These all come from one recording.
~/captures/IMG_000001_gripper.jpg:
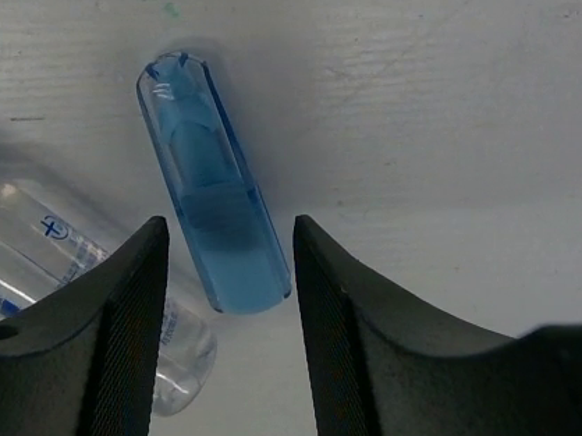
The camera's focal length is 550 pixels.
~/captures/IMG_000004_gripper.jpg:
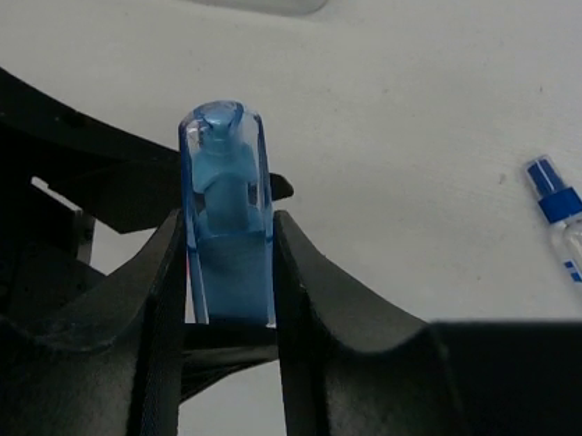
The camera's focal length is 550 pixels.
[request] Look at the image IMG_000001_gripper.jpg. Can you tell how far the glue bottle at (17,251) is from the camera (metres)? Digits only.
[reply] 0.148
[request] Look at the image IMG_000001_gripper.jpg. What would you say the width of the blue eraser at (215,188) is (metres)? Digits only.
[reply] 0.023
